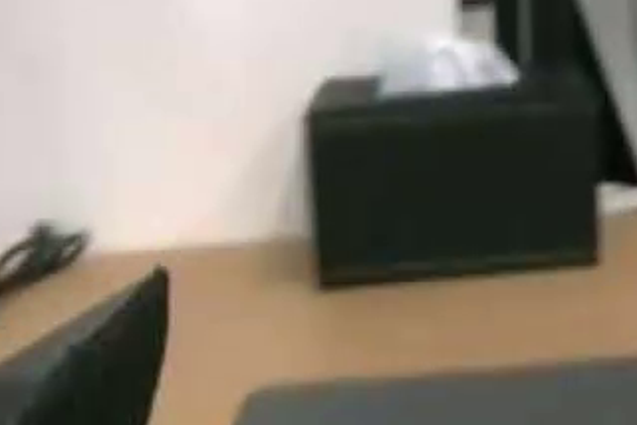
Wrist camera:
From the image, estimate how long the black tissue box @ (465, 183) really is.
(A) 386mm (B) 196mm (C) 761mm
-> B
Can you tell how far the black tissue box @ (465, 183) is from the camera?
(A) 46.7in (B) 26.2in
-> B
